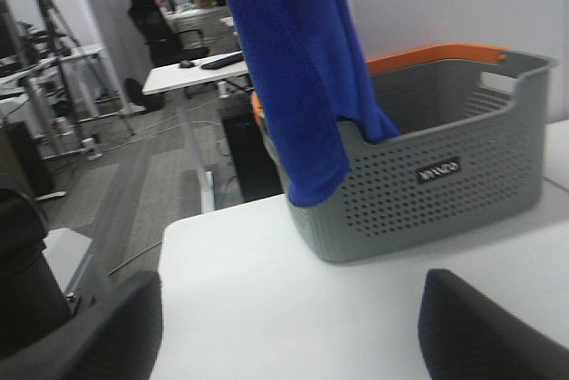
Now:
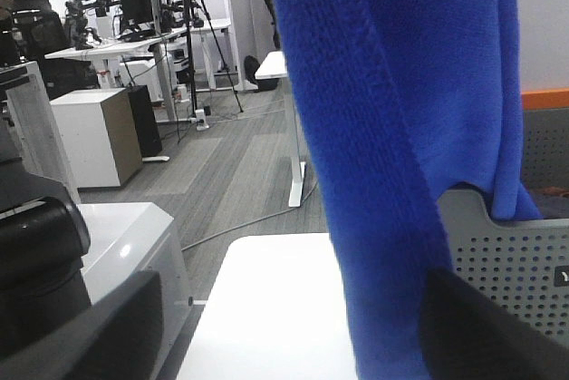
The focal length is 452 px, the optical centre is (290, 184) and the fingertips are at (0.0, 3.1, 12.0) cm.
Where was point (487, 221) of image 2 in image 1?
[363, 143]
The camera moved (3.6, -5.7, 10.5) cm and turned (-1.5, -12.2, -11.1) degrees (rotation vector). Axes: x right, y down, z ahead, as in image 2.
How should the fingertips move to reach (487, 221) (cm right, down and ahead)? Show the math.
In image 1: (363, 143)
Lens distortion: small
Corrected for the turn = (363, 143) rotated by (1.5, 12.2, 11.1) degrees = (475, 154)
Shift in y = 154 − 221 = -67 px
Pixels from centre = 154 − 184 = -30 px
Depth = (focal length × move down − pixels from centre × move ahead) ÷ shift = (452 × (-5.7) − (-30) × 10.5) ÷ (-67) = (-2576.4 − (-315)) ÷ (-67) = -2261.4 ÷ (-67) = 33.8 cm
Right of the camera = (x − centre x) × depth ÷ focal length = (487 − 290) × 33.8 ÷ 452 = 14.7 cm
Down from the camera = (y − centre y) × depth ÷ focal length = (221 − 184) × 33.8 ÷ 452 = 2.8 cm
From the fingertips = (right, down, depth) − fingertips = (14.7, 2.8, 33.8) − (0.0, 3.1, 12.0) = (14.7, -0.3, 21.8) cm
If I closed now, would that point be between the fingertips? no
